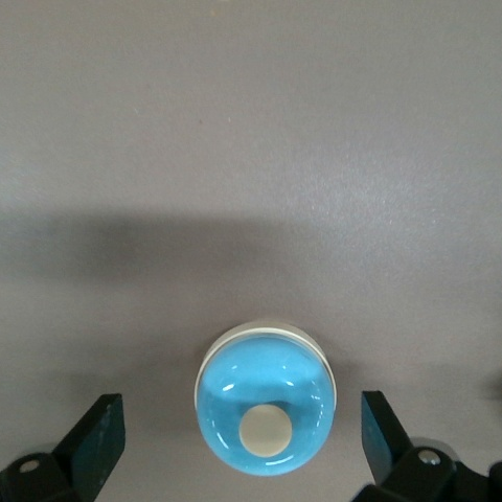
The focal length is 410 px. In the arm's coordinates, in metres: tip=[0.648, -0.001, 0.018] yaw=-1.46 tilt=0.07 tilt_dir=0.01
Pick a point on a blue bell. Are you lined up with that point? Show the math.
Blue bell: at (265, 414)
Going straight down, the gripper lands at: (242, 399)
Offset right in the image ≈ 0.009 m
Offset up in the image ≈ 0.000 m
Image right, in the arm's axes = (cos(yaw), sin(yaw)) = (cos(-1.46), sin(-1.46)) = (0.111, -0.994)
Image up, in the arm's axes = (-sin(yaw), cos(yaw)) = (0.994, 0.111)
Move = offset right × image right + offset up × image up = 0.009 × (0.111, -0.994) + 0.000 × (0.994, 0.111) = (0.001, -0.009) m
New position = tip + move = (0.648, -0.001) + (0.001, -0.009) = (0.649, -0.010) m
Distance to move = √(0.001² + (-0.009)²) = 0.009 m
Lined up (within 0.02 m)? 0.009 < 0.02, so yes
